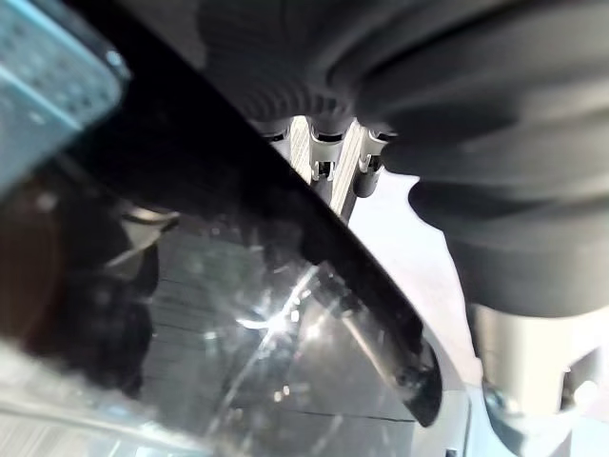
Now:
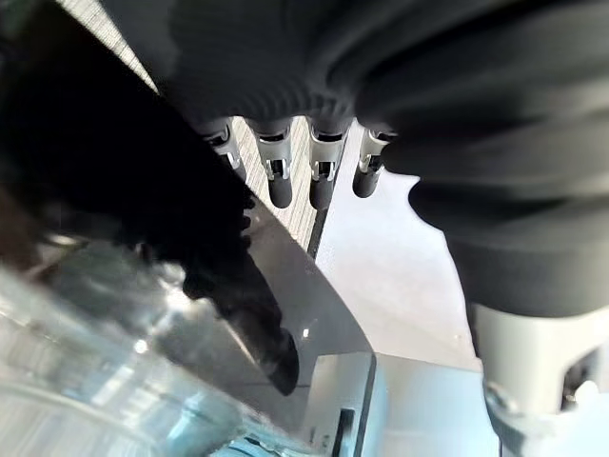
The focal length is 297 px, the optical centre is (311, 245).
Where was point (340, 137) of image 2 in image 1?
on the gripper
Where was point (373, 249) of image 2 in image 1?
[400, 251]
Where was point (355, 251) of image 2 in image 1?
[381, 252]
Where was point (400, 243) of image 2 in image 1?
[428, 247]
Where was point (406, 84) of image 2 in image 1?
on the gripper
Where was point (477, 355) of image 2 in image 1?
on the gripper
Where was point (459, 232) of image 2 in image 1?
on the gripper
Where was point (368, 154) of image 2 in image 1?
on the gripper
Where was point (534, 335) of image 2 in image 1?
on the gripper
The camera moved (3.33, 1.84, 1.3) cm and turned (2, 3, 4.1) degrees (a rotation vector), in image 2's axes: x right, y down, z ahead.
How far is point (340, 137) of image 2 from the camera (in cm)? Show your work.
Match in image 1: it moves with the camera, so can't triangulate
Depth by eye ≈ 13.1 cm
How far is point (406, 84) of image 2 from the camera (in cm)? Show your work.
Match in image 1: it moves with the camera, so can't triangulate
Depth by eye ≈ 5.4 cm
